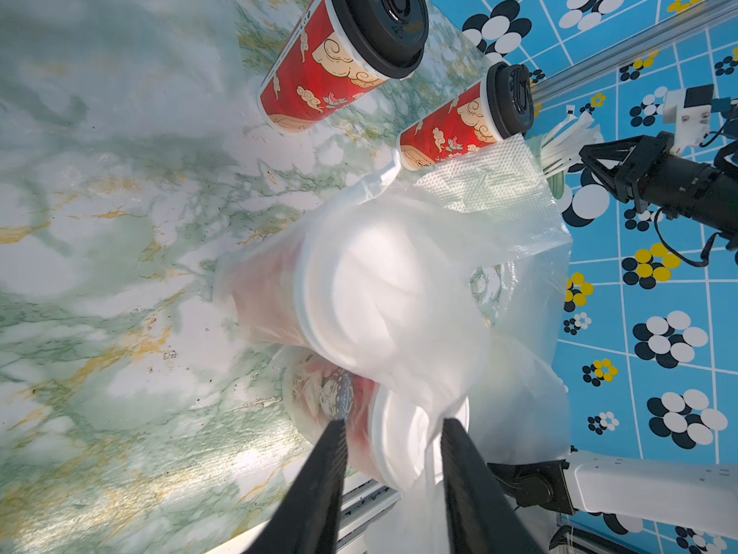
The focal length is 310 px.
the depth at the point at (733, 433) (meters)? 0.535
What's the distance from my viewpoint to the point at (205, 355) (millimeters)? 292
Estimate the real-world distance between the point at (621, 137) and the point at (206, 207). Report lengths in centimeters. 85.1
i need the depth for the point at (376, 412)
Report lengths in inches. 8.0
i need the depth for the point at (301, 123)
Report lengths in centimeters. 32.4
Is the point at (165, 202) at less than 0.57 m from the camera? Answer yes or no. Yes.
